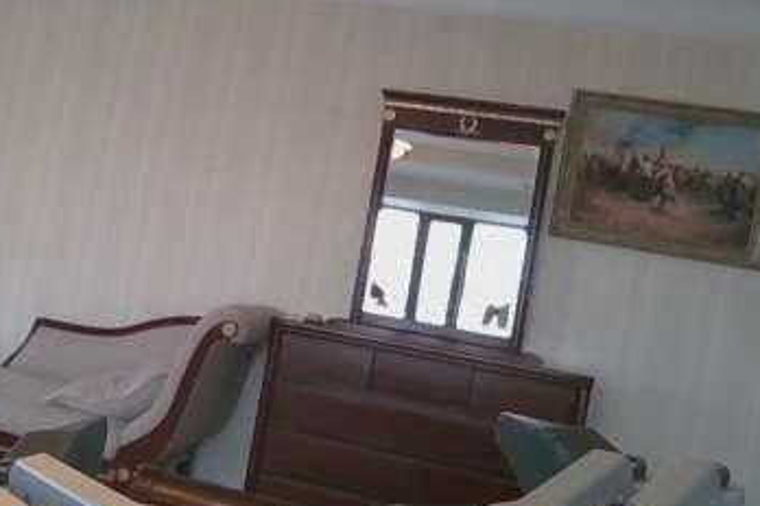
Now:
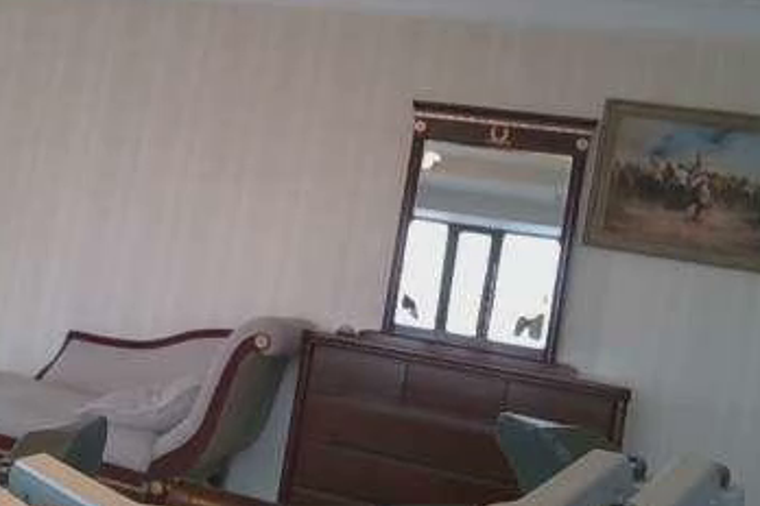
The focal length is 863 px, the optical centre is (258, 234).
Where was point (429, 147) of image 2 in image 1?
[398, 136]
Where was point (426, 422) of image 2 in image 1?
[393, 409]
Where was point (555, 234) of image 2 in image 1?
[522, 224]
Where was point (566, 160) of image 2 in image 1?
[534, 150]
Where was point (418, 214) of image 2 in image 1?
[387, 203]
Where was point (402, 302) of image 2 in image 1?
[371, 290]
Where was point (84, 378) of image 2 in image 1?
[51, 365]
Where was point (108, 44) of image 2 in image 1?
[77, 29]
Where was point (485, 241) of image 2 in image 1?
[455, 230]
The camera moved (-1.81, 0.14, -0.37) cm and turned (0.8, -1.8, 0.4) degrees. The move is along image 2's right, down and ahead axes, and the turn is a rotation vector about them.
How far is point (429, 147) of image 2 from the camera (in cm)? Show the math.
Same point in image 1: (398, 136)
Lens distortion: small
Corrected for the turn = (398, 136) rotated by (-0.8, 1.8, -0.4) degrees = (425, 147)
Parallax in x = 425 - 429 = -4 px, too small to triangulate
Estimated depth ≈ 360.6 cm
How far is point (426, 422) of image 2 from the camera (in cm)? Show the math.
Same point in image 1: (393, 409)
Lens distortion: small
Corrected for the turn = (393, 409) rotated by (-0.8, 1.8, -0.4) degrees = (423, 422)
Parallax in x = 423 - 426 = -3 px, too small to triangulate
Estimated depth ≈ 307.8 cm
